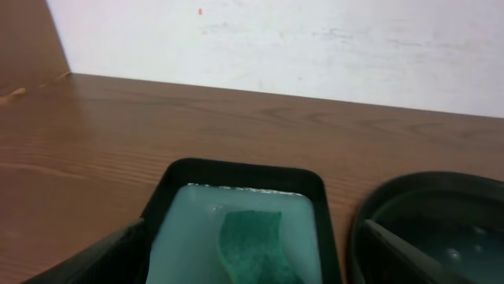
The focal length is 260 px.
| estimated depth of the green sponge | 9 inches |
| alignment offset from the tool axis to the green sponge | 0 inches to the right, then 5 inches down |
